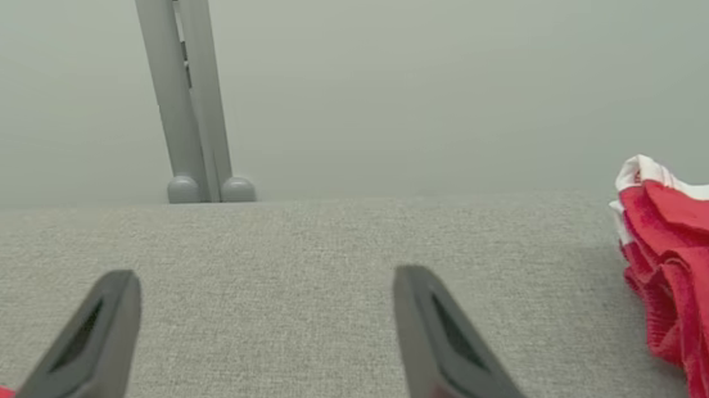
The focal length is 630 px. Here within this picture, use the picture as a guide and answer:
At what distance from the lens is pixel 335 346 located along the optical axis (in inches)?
11.33

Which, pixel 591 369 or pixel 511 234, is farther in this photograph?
pixel 511 234

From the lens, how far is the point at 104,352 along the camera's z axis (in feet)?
0.271

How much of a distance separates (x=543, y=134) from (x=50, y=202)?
0.588m

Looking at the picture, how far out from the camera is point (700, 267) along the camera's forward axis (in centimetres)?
25.3

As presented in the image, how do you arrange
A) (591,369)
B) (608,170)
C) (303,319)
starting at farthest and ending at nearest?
(608,170) > (303,319) > (591,369)

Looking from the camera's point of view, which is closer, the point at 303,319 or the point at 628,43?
the point at 303,319

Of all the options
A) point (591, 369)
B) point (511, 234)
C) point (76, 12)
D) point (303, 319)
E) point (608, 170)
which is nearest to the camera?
point (591, 369)

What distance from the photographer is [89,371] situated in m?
0.078

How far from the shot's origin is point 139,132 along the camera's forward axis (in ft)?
2.364

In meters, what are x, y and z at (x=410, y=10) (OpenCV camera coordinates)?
(0.051, -0.180, 0.640)

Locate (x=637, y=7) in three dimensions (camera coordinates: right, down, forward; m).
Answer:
(0.253, -0.173, 0.637)

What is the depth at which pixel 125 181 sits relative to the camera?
0.752 m

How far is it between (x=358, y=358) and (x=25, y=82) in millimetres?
596

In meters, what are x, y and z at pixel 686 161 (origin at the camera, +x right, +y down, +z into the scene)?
(0.332, -0.037, 0.710)

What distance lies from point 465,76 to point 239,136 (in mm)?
246

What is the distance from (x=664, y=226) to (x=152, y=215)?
29.0cm

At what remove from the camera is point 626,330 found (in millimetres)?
300

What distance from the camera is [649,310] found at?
0.289m

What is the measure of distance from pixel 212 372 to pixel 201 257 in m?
0.102

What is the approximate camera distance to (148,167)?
743 millimetres

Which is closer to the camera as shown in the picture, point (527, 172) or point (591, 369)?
point (591, 369)

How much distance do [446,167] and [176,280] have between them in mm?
438
